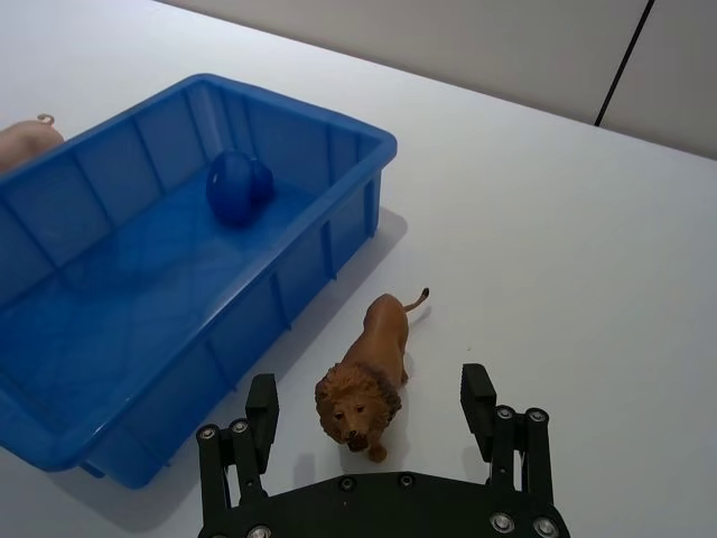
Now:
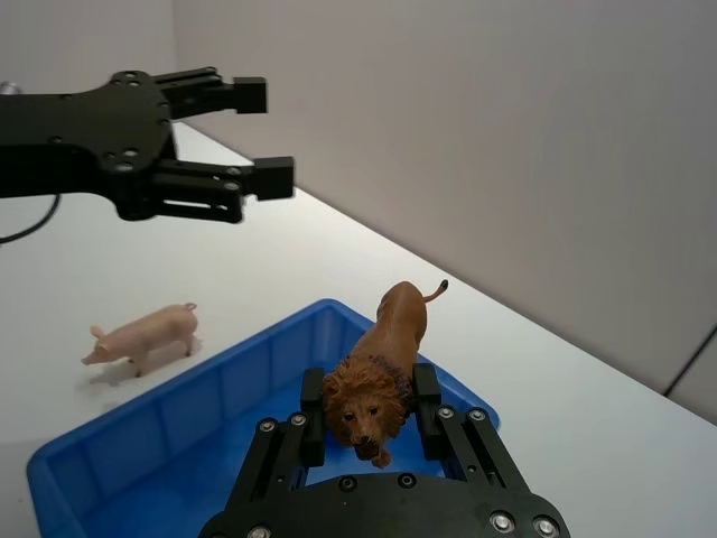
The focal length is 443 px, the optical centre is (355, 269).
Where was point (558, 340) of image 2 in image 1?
[482, 94]
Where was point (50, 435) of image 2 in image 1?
out of view
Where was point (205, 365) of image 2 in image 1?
[52, 152]
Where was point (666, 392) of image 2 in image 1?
[596, 121]
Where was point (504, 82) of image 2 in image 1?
out of view
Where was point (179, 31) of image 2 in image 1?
out of view
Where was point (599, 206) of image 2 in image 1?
out of view
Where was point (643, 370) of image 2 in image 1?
[572, 102]
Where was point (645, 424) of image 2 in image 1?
[573, 148]
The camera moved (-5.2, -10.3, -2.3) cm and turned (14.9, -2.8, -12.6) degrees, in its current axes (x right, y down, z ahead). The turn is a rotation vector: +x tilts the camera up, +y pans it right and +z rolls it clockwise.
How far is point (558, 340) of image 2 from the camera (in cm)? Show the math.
Match in image 1: (482, 94)
Lens distortion: small
With the camera's turn undone = (482, 94) rotated by (-14.9, 2.8, 12.6) degrees = (519, 247)
Disparity in y = 247 - 340 = -93 px
Pixels from centre = 247 - 269 = -22 px
Depth = (focal length * move down - pixels from centre * move ahead) / disparity = (443 * (-10.3) - (-22) * (-2.3)) / (-93) = (-4562.9 - 50.6) / (-93) = -4613.5 / (-93) = 49.6 cm
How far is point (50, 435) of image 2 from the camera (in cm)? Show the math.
Match in image 1: out of view, so can't triangulate
Depth by eye: about 32.5 cm
